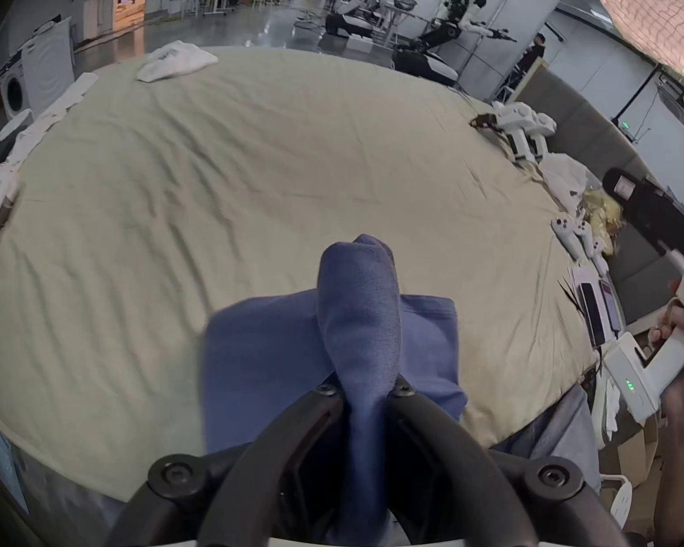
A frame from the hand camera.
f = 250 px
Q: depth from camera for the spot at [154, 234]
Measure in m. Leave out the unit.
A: 0.252
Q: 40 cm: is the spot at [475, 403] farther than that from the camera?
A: No
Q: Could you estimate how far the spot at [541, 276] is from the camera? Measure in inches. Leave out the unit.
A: 15.6
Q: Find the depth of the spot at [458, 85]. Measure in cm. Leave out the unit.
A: 249.2
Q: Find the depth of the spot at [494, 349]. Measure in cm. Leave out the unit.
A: 29.4
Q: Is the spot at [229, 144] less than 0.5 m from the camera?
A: Yes
